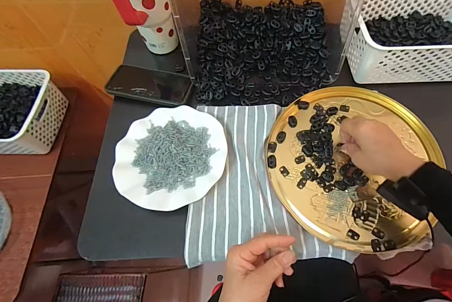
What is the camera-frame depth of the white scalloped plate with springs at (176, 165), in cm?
43.3
